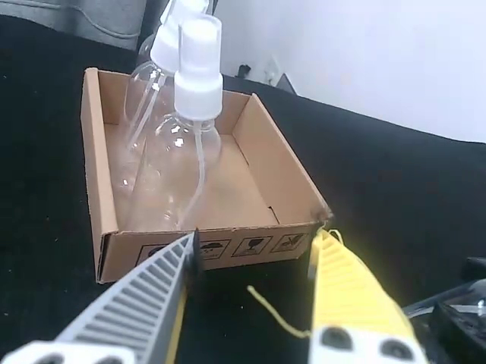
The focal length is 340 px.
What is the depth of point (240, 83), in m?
0.47
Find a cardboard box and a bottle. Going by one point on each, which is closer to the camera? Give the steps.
Cardboard box: pixel (266, 206), depth: about 30.9 cm
Bottle: pixel (183, 149), depth: about 18.5 cm
Compare the depths: 18.5 < 30.9
Closer to the camera: bottle
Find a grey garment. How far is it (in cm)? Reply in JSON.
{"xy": [112, 22], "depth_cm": 52.4}
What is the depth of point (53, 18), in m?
0.49
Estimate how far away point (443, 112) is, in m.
0.82
